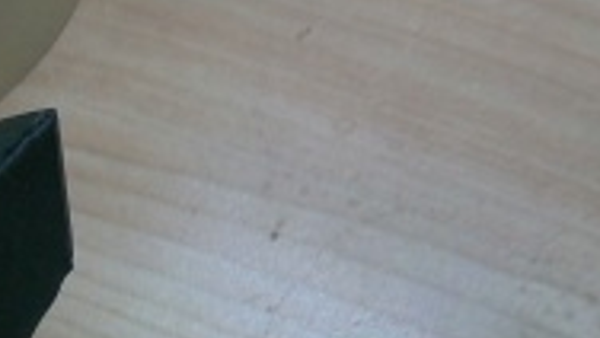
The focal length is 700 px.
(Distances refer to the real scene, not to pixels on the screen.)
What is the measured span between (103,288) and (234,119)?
1.94 inches

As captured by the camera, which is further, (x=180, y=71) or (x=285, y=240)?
(x=180, y=71)

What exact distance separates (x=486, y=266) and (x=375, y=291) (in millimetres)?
25

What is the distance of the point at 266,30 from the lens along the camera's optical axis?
0.183 meters

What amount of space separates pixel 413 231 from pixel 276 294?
3.3 cm

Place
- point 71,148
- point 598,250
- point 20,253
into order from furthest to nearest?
point 71,148 → point 598,250 → point 20,253

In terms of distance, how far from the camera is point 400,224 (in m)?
0.158

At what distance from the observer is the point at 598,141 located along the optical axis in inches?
6.41

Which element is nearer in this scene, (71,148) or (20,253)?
(20,253)

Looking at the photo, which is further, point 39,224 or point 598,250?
point 598,250

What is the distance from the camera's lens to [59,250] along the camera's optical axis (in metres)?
0.089

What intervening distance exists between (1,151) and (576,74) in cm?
13.9

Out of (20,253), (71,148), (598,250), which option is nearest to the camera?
(20,253)

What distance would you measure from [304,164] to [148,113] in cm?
4.2

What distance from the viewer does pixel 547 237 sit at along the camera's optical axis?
15.4cm

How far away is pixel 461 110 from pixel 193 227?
0.070 m

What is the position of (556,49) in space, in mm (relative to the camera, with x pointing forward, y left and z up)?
(174, -66, 31)

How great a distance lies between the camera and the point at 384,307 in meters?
0.151

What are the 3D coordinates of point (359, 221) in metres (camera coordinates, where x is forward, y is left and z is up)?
(0.159, -0.014, -0.012)

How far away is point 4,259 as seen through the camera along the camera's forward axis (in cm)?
7.7

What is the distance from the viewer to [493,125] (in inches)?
6.55

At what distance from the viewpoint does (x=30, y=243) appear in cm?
8.2

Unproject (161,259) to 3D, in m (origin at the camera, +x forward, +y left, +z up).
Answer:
(0.159, 0.031, -0.020)
